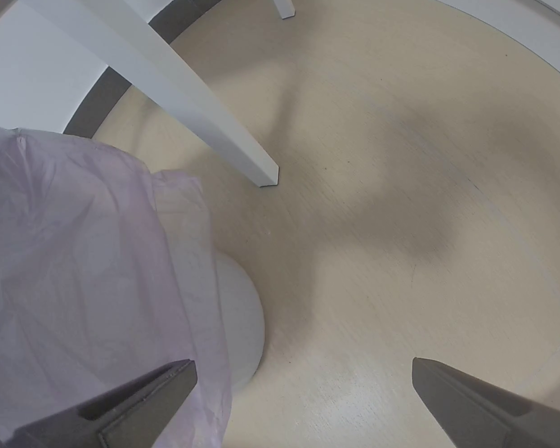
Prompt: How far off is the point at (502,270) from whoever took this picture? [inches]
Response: ~6.0 in

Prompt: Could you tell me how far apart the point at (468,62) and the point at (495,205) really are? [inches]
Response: ~7.8 in

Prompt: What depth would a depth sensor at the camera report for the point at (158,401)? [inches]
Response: ~2.3 in

